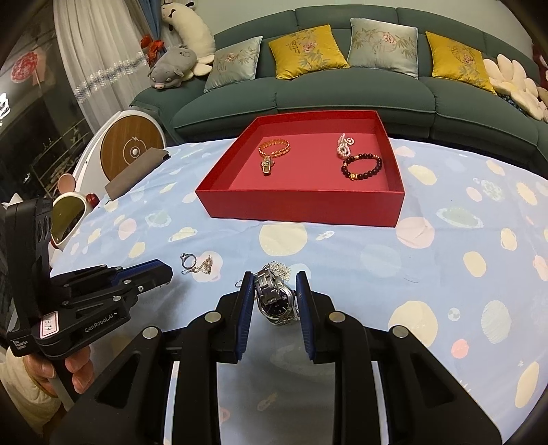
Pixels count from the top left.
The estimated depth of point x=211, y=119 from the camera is 993 millimeters.
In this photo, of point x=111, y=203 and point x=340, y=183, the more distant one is point x=111, y=203.
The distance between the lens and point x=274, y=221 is 252 millimeters.
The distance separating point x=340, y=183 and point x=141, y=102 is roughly 1453 millimeters.
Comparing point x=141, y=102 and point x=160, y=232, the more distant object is point x=141, y=102.
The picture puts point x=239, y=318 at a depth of 82 millimeters.
